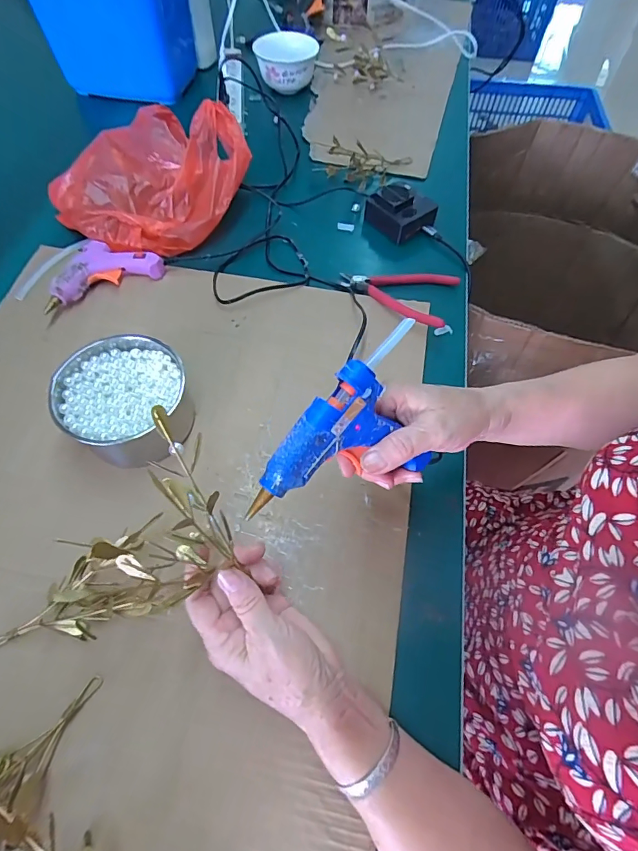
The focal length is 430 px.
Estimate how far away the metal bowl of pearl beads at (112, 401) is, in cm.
42.9
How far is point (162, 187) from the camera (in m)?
0.54
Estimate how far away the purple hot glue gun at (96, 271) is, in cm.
52.7
